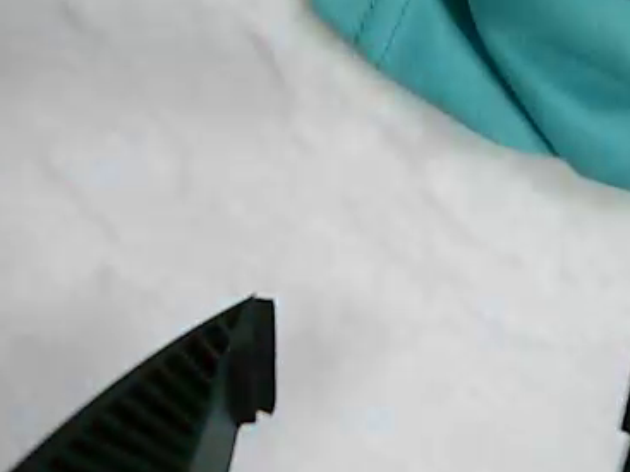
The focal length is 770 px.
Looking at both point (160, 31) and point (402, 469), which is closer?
point (160, 31)

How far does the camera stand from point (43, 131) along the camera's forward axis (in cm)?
18.7

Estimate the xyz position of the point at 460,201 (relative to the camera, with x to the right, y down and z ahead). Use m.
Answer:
(0.037, -0.009, 0.195)

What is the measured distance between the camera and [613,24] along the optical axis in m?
0.153

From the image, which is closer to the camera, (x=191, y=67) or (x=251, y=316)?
(x=251, y=316)

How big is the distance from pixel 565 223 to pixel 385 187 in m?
0.047

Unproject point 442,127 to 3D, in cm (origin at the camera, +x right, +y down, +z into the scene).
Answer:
(3.1, -2.6, 18.7)

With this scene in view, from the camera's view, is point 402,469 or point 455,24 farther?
point 402,469

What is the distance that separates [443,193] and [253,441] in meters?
0.094

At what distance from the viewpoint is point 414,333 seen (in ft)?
0.697

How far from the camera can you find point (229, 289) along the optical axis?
0.675 feet

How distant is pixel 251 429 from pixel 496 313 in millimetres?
78

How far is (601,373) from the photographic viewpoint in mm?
219

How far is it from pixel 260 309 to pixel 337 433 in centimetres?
11.0

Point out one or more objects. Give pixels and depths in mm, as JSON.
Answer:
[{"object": "teal shirt", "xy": [622, 28], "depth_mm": 154}]

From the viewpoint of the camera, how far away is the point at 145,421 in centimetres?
10.0

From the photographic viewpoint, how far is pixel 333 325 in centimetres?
21.1

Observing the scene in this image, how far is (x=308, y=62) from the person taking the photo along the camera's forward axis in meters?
0.180
